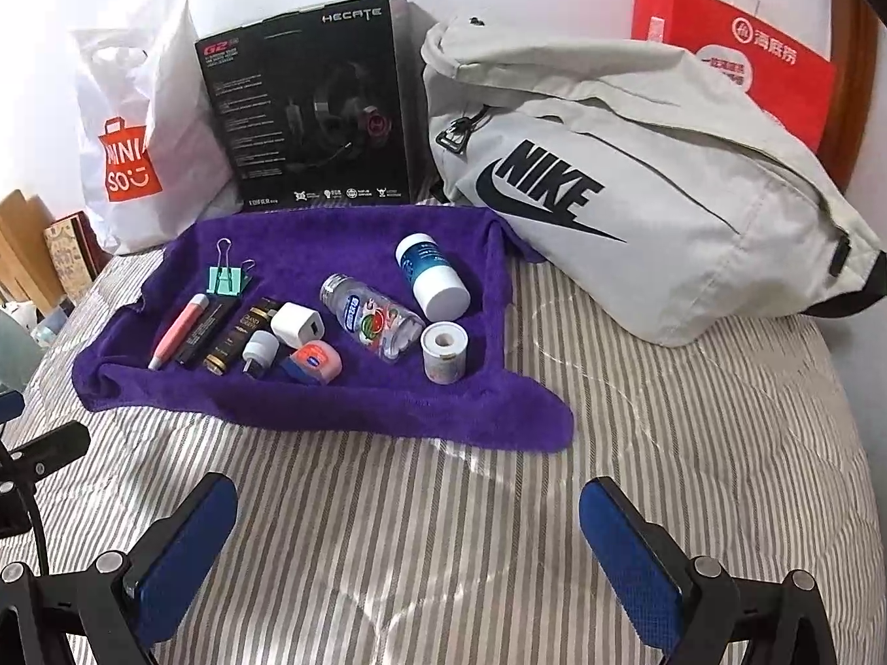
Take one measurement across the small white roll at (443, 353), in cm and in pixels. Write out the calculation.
Real size: about 2.6 cm
Opposite edges: (423, 353), (466, 353)
Size in the image = 466 - 423 = 43 px
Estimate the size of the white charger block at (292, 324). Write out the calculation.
Real size: about 4.1 cm
Opposite edges: (272, 318), (323, 335)
Size in the image = sqrt((323 - 272)^2 + (335 - 318)^2) = 54 px
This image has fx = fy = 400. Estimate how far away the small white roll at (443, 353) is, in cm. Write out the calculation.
Depth = focal length * real size / size in the image = 400 * 2.6 / 43 = 24.2 cm
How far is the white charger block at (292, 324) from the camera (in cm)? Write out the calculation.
Depth = focal length * real size / size in the image = 400 * 4.1 / 54 = 30.4 cm
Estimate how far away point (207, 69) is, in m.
0.30
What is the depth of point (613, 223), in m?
0.24
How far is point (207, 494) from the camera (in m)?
0.09
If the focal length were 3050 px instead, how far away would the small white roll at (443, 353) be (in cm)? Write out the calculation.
Depth = focal length * real size / size in the image = 3050 * 2.6 / 43 = 184.4 cm
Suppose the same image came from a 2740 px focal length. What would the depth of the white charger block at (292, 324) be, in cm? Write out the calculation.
Depth = focal length * real size / size in the image = 2740 * 4.1 / 54 = 208.0 cm
